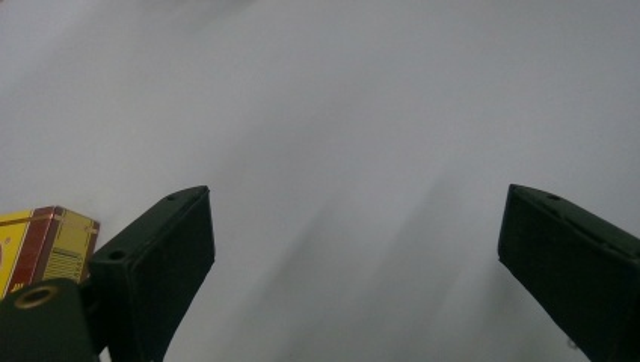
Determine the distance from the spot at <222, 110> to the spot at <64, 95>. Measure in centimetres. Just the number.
11.8
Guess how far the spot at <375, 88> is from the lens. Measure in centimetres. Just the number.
15.9
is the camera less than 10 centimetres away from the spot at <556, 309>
Yes
